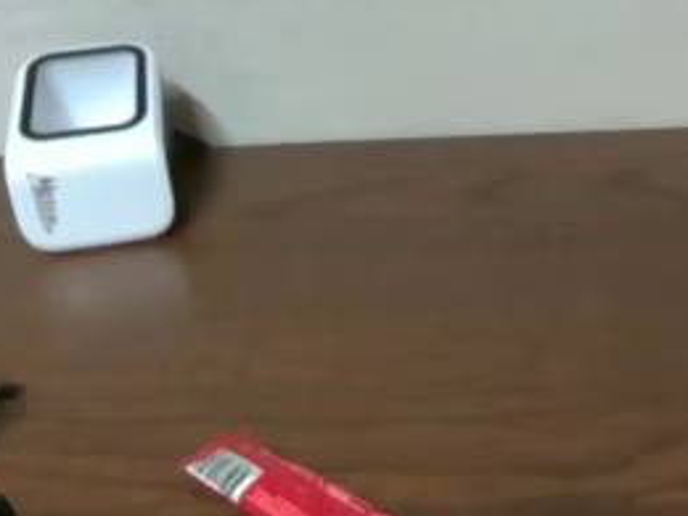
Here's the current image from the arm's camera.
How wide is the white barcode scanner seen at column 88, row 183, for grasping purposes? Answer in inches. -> I'd estimate 3.4 in.
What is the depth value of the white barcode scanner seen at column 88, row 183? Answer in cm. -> It's 47.6 cm away.
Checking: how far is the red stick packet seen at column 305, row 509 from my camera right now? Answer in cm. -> Roughly 29.8 cm.
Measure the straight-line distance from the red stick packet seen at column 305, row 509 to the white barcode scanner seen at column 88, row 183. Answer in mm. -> That's roughly 265 mm.
